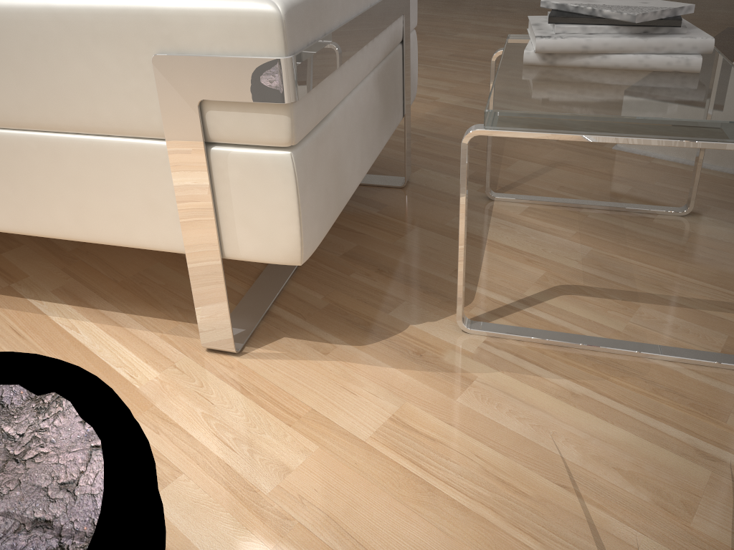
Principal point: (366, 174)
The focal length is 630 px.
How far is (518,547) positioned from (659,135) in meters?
0.55

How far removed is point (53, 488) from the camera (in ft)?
1.40

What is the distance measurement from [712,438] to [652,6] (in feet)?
2.26

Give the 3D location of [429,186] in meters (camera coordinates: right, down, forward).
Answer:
(0.16, 0.03, 1.62)

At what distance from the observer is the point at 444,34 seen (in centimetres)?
340

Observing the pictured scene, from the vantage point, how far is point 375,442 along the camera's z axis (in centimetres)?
86

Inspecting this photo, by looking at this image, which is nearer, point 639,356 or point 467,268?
point 639,356

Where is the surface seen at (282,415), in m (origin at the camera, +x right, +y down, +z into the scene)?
(-0.12, 0.35, 0.91)

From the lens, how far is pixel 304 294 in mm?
1194

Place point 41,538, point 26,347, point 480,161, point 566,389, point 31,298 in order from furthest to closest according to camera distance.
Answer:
point 480,161 > point 31,298 > point 26,347 > point 566,389 > point 41,538

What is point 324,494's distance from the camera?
79 cm

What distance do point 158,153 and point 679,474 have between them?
822 millimetres

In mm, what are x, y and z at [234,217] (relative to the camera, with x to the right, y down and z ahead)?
(-195, 63, 925)

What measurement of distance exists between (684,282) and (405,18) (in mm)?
804

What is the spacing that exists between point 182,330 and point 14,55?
0.52m

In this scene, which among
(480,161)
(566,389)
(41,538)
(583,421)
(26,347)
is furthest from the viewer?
(480,161)

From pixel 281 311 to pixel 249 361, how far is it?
0.14m

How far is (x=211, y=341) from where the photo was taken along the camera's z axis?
1032 mm

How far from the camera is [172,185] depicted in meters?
0.93

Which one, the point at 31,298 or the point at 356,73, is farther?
the point at 31,298

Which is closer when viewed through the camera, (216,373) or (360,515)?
(360,515)

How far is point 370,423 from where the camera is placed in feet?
2.94

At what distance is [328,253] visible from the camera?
1.33m
